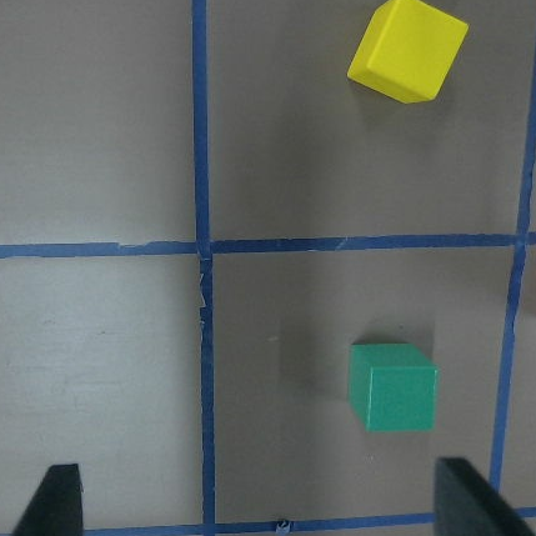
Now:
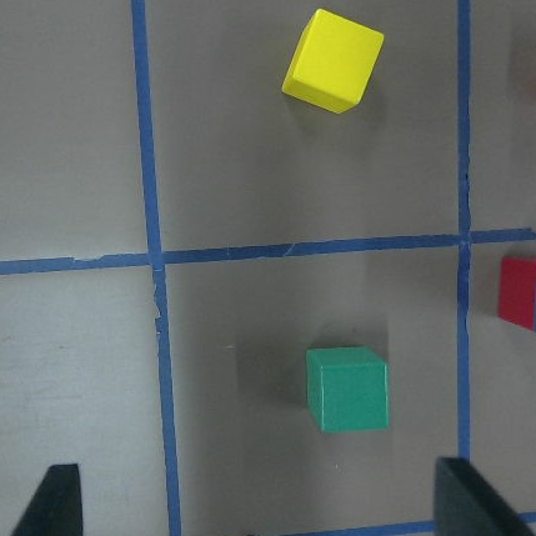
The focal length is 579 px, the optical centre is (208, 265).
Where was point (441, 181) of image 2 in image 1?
[504, 179]
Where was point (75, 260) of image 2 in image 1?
[120, 246]
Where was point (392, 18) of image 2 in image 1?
[470, 1]
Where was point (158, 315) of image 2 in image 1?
[202, 305]
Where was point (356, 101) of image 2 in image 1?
[432, 96]
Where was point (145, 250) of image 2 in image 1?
[193, 238]
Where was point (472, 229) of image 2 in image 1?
[531, 229]
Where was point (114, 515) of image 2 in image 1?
[149, 496]
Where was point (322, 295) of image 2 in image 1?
[372, 291]
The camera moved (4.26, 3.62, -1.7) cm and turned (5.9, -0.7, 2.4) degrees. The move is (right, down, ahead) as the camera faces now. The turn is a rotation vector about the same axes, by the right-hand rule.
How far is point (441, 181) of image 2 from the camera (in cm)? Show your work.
In image 1: (504, 179)
Lens distortion: small
Corrected for the turn = (504, 179) rotated by (-5.9, 0.7, -2.4) degrees = (507, 227)
Parallax in x = 507 − 441 = 66 px
Pixels from centre = 507 − 208 = 299 px
Depth = (focal length × move right − pixels from centre × move ahead) ÷ parallax = (579 × 4.26 − 299 × (-1.7)) ÷ 66 = (2466.54 − (-508.3)) ÷ 66 = 2974.84 ÷ 66 = 45.1 cm
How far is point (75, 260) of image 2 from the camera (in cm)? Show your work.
In image 1: (120, 246)
Lens distortion: small
Corrected for the turn = (120, 246) rotated by (-5.9, 0.7, -2.4) degrees = (128, 309)
Parallax in x = 128 − 75 = 53 px
Pixels from centre = 128 − 208 = -80 px
Depth = (focal length × move right − pixels from centre × move ahead) ÷ parallax = (579 × 4.26 − (-80) × (-1.7)) ÷ 53 = (2466.54 − 136) ÷ 53 = 2330.54 ÷ 53 = 44.0 cm
